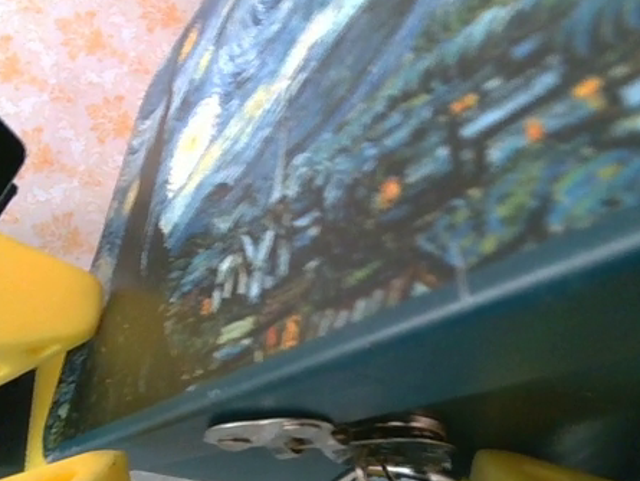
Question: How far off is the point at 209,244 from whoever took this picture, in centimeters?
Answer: 9.1 cm

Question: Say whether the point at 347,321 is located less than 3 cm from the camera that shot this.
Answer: No

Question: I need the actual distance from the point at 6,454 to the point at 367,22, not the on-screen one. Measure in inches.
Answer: 7.2 in

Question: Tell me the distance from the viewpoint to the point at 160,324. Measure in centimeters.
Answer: 9.6 cm

